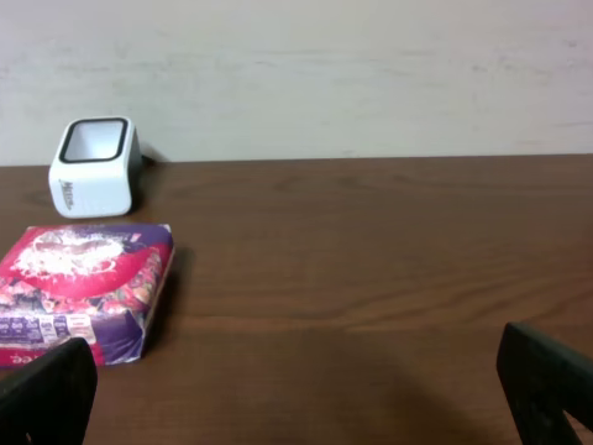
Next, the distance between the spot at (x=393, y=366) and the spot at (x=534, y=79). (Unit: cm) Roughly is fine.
49 centimeters.
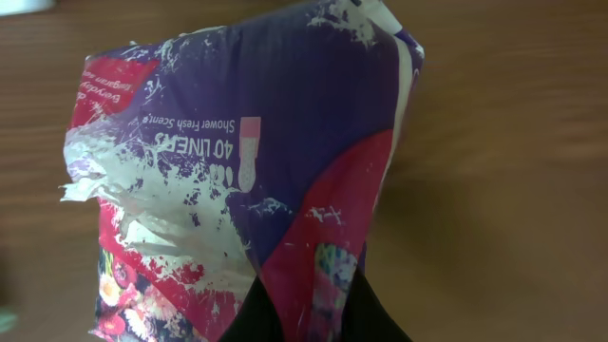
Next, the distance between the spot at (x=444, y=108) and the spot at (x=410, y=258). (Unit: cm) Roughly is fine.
15 centimeters.
